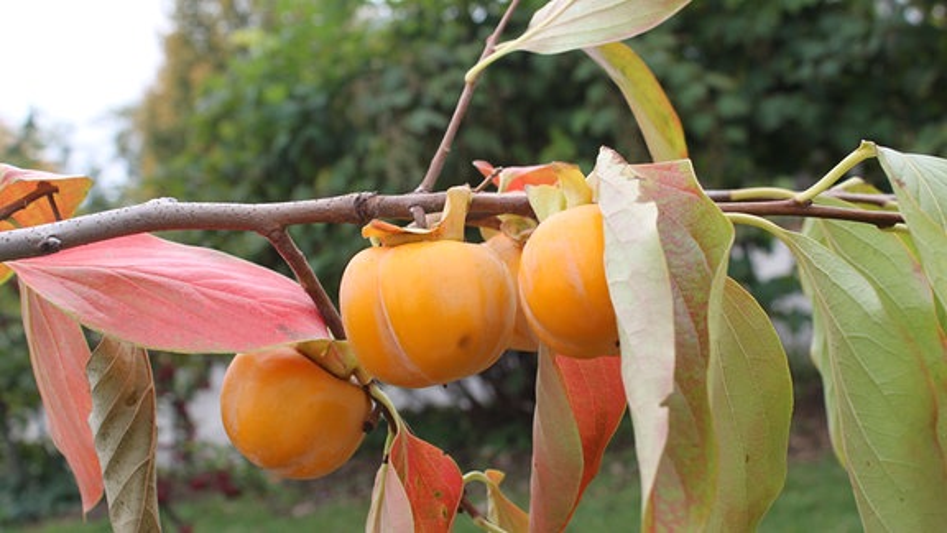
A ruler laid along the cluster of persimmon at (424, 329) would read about 13.5 cm.
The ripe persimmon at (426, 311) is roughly 5.5 cm across.
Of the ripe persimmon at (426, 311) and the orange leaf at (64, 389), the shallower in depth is the ripe persimmon.
